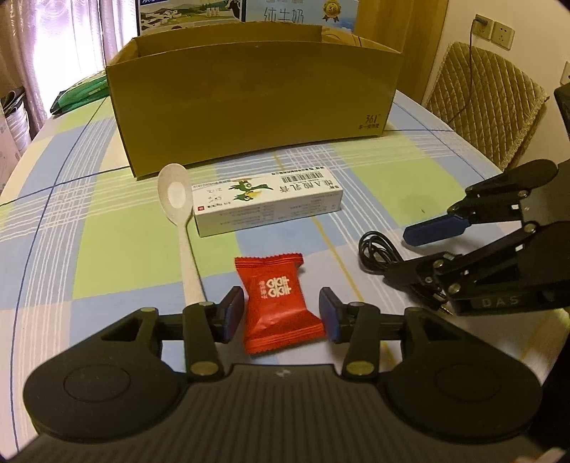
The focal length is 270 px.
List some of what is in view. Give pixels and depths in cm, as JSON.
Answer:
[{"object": "white spoon", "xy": [180, 221], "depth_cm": 21.7}, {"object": "open cardboard box", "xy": [253, 96], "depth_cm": 24.0}, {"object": "white carton", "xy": [269, 201], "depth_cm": 20.7}, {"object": "red snack packet", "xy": [281, 303], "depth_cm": 14.6}]

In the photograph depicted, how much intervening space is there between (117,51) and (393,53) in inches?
55.07

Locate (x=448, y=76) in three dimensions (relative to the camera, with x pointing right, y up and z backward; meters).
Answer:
(0.599, 0.551, -0.706)

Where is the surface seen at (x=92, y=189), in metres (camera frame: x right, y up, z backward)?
(-0.216, 0.044, -0.241)

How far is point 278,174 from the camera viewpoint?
231 mm

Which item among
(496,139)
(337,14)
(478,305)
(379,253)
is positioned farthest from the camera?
(496,139)

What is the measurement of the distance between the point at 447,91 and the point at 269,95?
863 mm

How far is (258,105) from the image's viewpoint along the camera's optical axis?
0.825ft

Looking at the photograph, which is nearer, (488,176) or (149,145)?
(149,145)

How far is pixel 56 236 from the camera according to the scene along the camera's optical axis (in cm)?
19.3

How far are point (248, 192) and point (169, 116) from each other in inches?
4.42

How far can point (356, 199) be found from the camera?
0.256 m

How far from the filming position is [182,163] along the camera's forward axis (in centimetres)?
26.7

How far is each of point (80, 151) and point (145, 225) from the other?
0.703 feet

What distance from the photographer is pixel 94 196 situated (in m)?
0.234

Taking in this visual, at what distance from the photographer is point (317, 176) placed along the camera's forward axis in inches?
9.17

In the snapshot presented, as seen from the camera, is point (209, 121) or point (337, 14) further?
point (337, 14)

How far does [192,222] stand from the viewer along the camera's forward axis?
0.724ft
